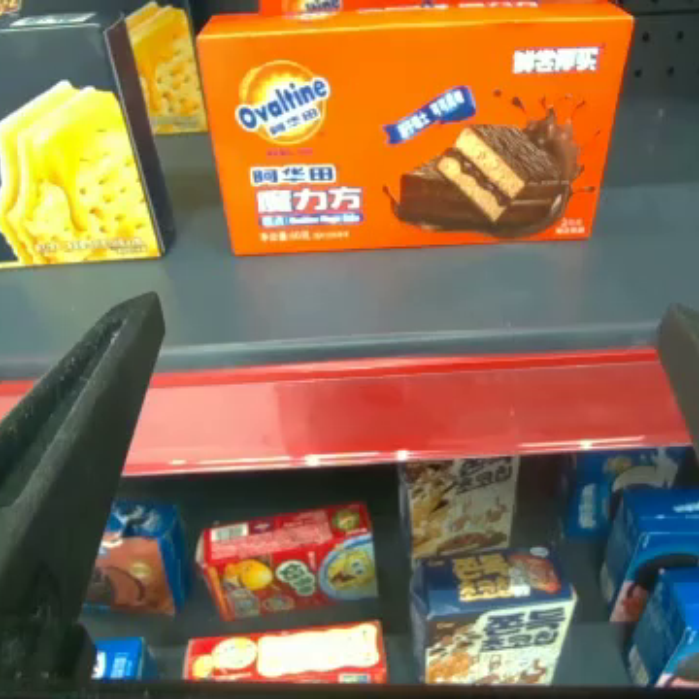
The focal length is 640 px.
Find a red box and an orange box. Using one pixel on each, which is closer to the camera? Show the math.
Red box: at (284, 562), depth ~ 49.6 cm
Orange box: at (412, 119), depth ~ 26.0 cm
Depths: 26.0 < 49.6
Closer to the camera: orange box
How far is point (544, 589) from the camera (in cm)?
40.5
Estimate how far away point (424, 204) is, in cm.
28.3
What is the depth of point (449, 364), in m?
0.231
